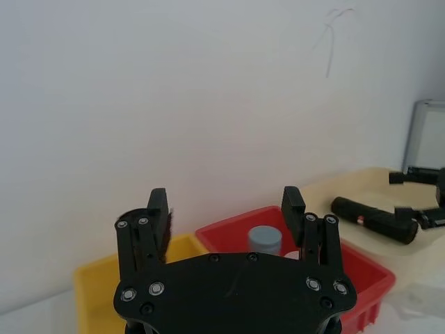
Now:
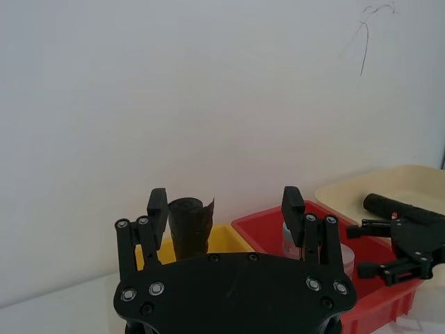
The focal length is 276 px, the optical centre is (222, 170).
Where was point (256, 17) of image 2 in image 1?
[219, 13]
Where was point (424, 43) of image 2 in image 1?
[385, 49]
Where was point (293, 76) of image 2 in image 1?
[259, 77]
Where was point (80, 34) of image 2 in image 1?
[13, 21]
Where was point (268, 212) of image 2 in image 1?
[234, 219]
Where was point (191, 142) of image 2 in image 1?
[150, 146]
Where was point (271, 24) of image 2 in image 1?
[236, 22]
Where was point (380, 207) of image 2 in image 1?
[347, 210]
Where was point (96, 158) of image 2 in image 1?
[40, 165]
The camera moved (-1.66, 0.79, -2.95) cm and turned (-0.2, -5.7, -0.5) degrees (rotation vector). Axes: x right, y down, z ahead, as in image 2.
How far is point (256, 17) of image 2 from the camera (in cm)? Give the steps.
Match in image 1: (219, 13)
Lens distortion: small
With the camera's turn undone = (219, 13) rotated by (0.2, 5.7, 0.5) degrees = (248, 11)
Disparity in x = 248 − 256 = -8 px, too small to triangulate
Estimated depth ≈ 48.0 cm
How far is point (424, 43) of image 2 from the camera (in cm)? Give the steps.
Match in image 1: (385, 49)
Lens distortion: small
With the camera's turn undone = (385, 49) rotated by (0.2, 5.7, 0.5) degrees = (426, 41)
Disparity in x = 426 − 424 = 2 px, too small to triangulate
Estimated depth ≈ 66.5 cm
